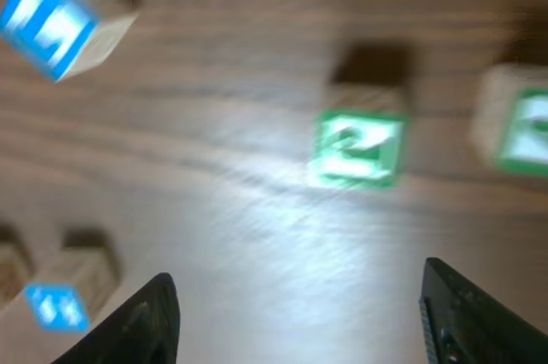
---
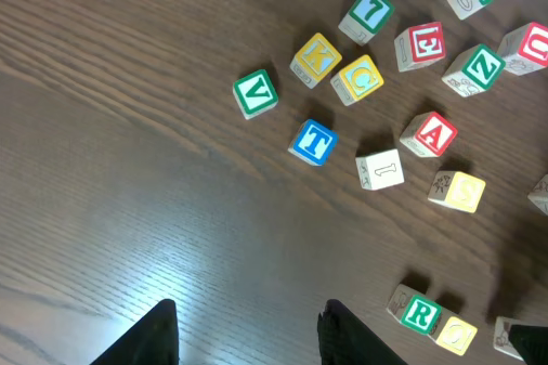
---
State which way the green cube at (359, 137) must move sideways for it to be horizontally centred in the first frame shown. left
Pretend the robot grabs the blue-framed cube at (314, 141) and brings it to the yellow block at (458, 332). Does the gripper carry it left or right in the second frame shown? right
